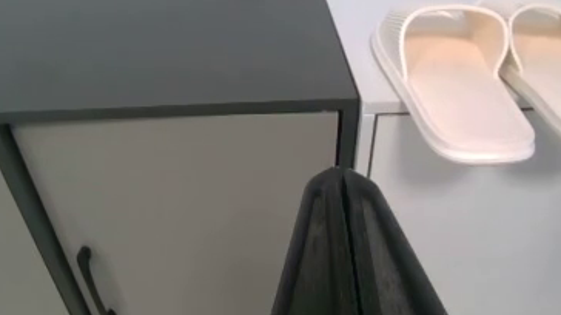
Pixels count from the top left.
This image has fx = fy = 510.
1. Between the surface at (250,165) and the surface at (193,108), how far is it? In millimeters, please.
20 millimeters
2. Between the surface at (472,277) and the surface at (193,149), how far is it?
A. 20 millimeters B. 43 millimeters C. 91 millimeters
C
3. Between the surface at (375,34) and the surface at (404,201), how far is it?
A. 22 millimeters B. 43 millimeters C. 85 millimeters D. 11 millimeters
B
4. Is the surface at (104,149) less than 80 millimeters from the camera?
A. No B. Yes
A
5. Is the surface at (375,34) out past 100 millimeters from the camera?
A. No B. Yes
B
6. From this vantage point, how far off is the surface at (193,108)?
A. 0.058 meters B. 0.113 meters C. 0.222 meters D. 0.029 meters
B
